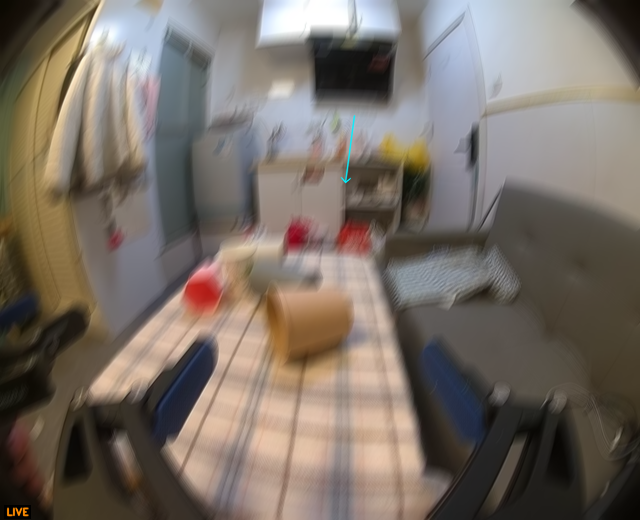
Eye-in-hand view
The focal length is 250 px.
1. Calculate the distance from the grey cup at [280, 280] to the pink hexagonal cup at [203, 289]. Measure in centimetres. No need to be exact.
Around 13 centimetres, point to point.
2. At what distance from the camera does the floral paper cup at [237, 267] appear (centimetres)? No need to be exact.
It's 41 centimetres away.
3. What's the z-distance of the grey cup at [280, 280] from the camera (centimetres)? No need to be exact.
It's roughly 37 centimetres from the lens.
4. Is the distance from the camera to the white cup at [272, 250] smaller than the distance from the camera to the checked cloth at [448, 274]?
Yep.
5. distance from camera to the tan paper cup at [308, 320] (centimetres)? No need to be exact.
26 centimetres.
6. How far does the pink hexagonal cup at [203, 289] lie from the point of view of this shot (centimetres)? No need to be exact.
Roughly 37 centimetres.
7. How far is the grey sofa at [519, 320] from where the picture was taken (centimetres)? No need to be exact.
62 centimetres, roughly.
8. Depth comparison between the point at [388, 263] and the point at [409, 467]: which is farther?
It's the point at [388, 263].
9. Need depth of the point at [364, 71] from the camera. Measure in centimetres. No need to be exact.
It's 165 centimetres away.
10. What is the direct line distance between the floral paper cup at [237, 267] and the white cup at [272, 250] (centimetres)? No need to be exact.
I'd say 10 centimetres.
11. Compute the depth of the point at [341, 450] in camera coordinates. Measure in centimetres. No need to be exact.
The point at [341, 450] sits about 17 centimetres away.
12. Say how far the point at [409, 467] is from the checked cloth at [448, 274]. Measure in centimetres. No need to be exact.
approx 84 centimetres
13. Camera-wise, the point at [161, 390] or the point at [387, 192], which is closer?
The point at [161, 390].
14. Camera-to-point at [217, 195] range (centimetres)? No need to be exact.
Close to 183 centimetres.
